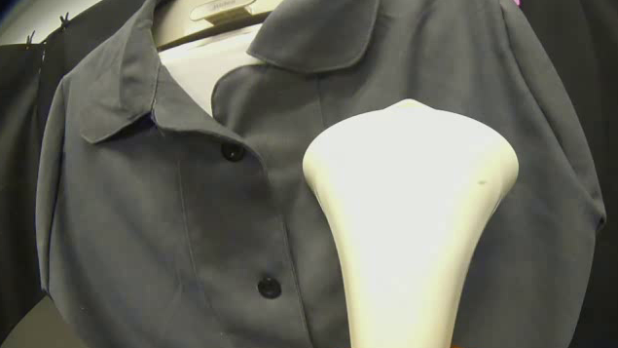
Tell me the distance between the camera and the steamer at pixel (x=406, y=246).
110 millimetres
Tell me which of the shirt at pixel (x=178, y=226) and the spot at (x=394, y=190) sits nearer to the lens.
the spot at (x=394, y=190)
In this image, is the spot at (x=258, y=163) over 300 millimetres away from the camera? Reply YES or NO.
NO
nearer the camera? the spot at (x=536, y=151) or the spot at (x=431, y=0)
the spot at (x=536, y=151)
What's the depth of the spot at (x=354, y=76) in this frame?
191 millimetres
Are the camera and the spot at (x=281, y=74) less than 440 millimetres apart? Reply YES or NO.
YES
